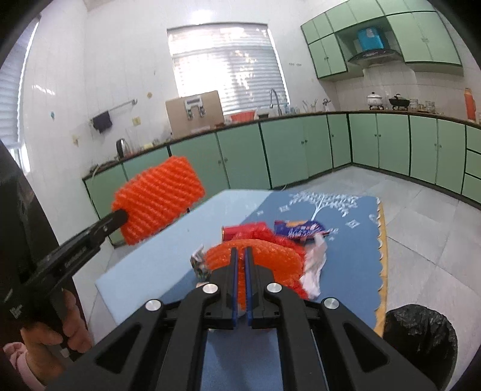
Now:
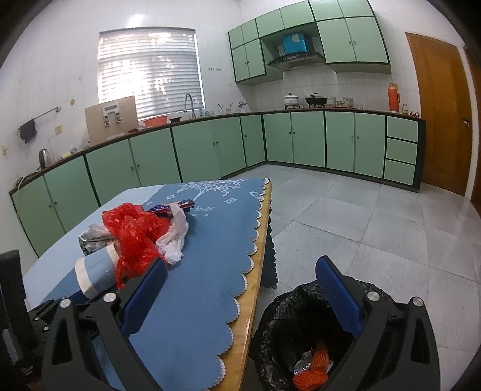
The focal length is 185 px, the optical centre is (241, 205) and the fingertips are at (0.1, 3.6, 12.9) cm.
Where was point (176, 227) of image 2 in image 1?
[314, 257]
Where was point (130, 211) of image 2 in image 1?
[266, 236]
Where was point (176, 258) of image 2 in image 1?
[315, 292]
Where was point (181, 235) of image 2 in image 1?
[319, 266]
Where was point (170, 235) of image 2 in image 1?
[308, 265]
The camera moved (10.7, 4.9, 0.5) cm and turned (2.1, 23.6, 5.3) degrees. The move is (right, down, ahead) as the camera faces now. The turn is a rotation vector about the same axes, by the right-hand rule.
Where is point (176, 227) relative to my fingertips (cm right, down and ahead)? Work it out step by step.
Match in image 1: (314, 257)
Lens distortion: too large to triangulate
Depth by eye ≈ 27.2 cm
Right of the camera ≈ -9.9 cm
Down from the camera ≈ 3.4 cm
From the fingertips = (right, down, depth) - fingertips = (-9.9, 3.4, 27.2) - (0.1, 3.6, 12.9) = (-10.0, -0.2, 14.3) cm
If I closed now, would that point be between the fingertips? no
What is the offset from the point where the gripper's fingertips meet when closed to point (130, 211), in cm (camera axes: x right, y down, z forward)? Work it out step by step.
Match in image 1: (266, 236)
Lens distortion: too large to triangulate
Depth by eye ≈ 24.7 cm
Right of the camera ≈ -17.1 cm
Down from the camera ≈ 0.9 cm
From the fingertips = (right, down, depth) - fingertips = (-17.1, 0.9, 24.7) - (0.1, 3.6, 12.9) = (-17.2, -2.7, 11.8) cm
If I closed now, would that point be between the fingertips? no
